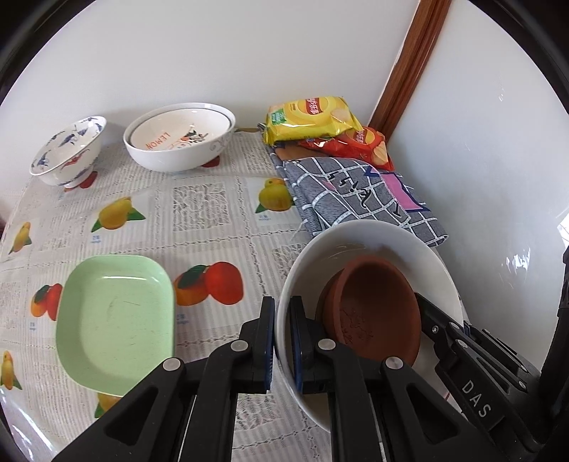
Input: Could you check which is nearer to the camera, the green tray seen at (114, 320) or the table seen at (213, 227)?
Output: green tray
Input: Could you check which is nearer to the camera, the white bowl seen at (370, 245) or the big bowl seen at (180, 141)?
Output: white bowl
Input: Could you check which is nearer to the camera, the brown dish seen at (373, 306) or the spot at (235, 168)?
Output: brown dish seen at (373, 306)
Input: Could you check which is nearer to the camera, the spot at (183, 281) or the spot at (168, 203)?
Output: spot at (183, 281)
